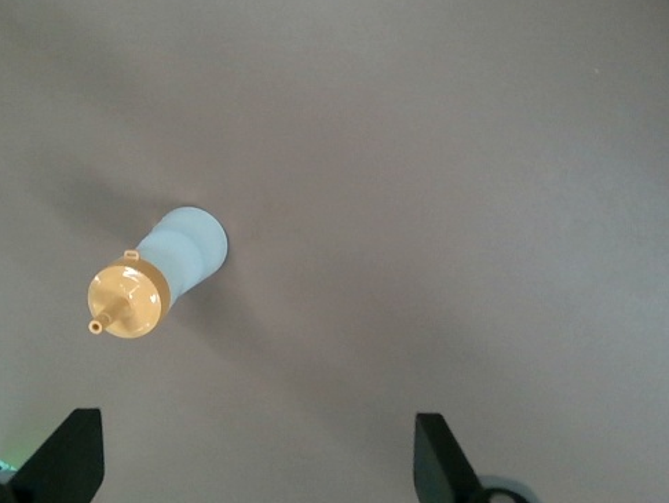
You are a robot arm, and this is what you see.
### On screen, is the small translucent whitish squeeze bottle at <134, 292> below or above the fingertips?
above

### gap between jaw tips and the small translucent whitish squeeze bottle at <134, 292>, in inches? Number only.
8

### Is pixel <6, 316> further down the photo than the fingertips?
no

